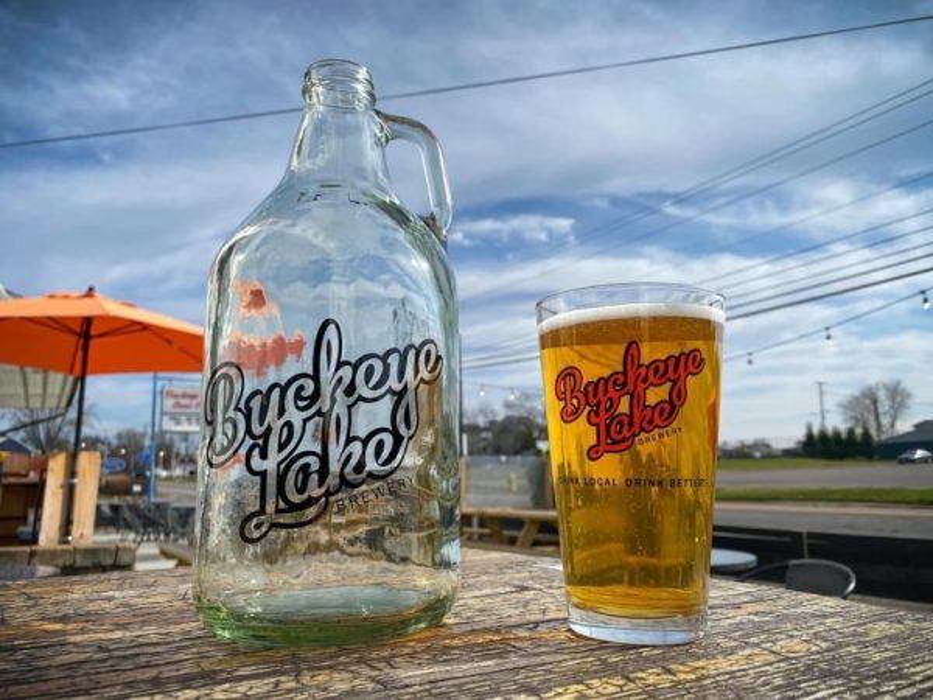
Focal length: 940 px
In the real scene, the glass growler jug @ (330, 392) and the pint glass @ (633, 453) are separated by 14 cm, point to point.
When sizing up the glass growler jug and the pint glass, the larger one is the glass growler jug.
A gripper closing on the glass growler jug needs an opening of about 12 cm.
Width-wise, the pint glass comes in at 7 cm.
